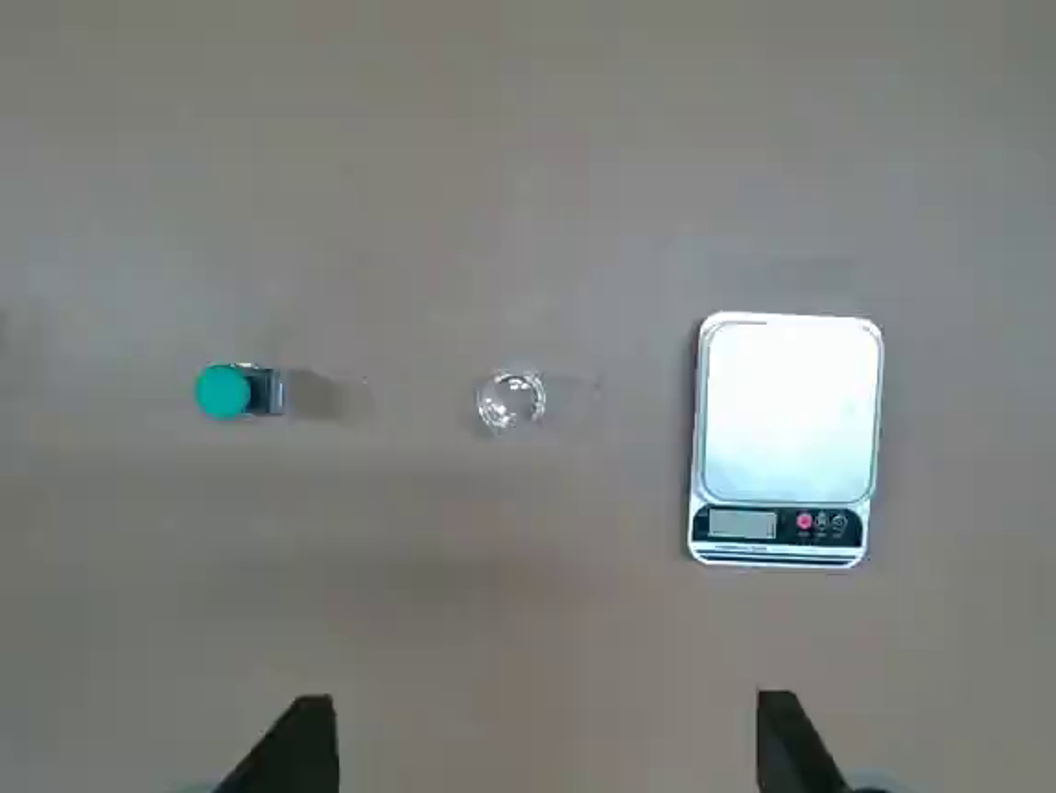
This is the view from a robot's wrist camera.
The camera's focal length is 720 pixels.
Q1. If you ran np.fliplr on the photo, which side would the green button at x=223, y=388 appear on, left or right?
A. left B. right
A1. B. right

Q2. The scale at x=787, y=386 should sit in the middle of the final image. Adding canvas is not allowed, only trimming: which side, left or right?
A. left B. right
A2. A. left

